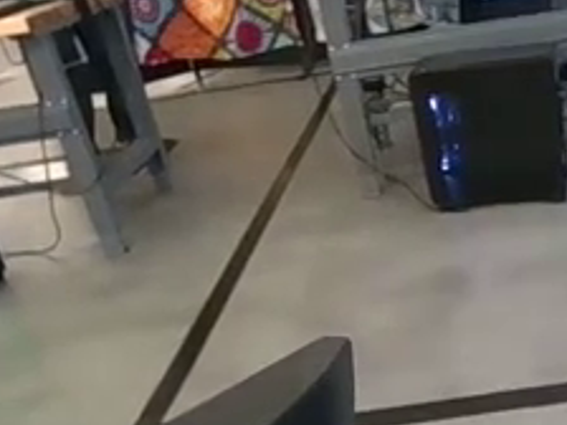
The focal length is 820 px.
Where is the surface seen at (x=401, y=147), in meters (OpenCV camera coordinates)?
(0.454, -0.248, 3.146)

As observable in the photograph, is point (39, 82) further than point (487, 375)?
Yes

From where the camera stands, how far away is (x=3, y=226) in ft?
11.345

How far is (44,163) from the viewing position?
11.549 ft

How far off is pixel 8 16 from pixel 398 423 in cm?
173.6

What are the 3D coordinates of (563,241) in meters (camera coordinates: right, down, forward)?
(0.813, 0.084, 2.297)

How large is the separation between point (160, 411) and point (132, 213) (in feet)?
4.734

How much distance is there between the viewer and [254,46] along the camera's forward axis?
16.682 feet

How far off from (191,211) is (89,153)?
0.492 meters

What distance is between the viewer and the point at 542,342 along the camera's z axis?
186.2 centimetres

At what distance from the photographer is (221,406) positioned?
8.5 centimetres

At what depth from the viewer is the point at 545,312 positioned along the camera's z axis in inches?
77.84

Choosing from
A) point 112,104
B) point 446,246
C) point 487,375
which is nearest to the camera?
point 487,375

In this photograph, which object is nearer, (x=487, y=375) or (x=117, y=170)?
(x=487, y=375)

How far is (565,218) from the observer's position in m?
2.432

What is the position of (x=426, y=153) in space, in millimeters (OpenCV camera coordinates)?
(464, -194, 2647)

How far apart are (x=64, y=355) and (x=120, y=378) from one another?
249 mm

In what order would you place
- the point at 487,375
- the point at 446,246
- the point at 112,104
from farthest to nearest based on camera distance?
1. the point at 112,104
2. the point at 446,246
3. the point at 487,375

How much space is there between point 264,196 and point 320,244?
569 mm

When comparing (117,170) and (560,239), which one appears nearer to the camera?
(560,239)

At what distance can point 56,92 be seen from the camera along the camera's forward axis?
280.8cm

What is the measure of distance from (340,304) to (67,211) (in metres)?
1.527

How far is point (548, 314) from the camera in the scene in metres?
1.973
